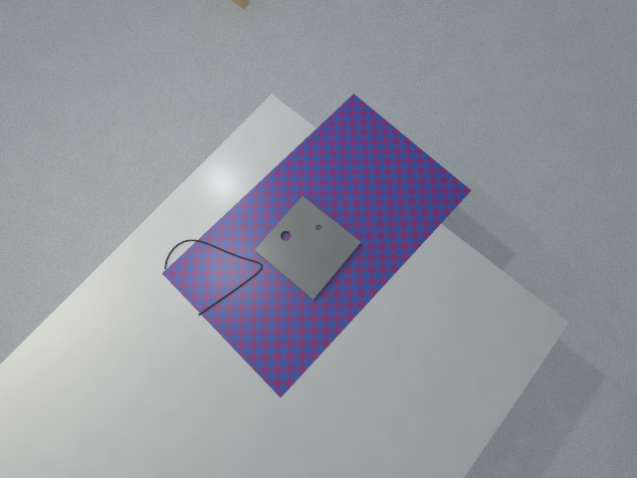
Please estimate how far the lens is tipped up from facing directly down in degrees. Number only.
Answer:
14
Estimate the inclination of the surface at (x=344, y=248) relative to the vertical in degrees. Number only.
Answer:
90
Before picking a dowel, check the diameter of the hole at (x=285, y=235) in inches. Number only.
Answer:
1.0
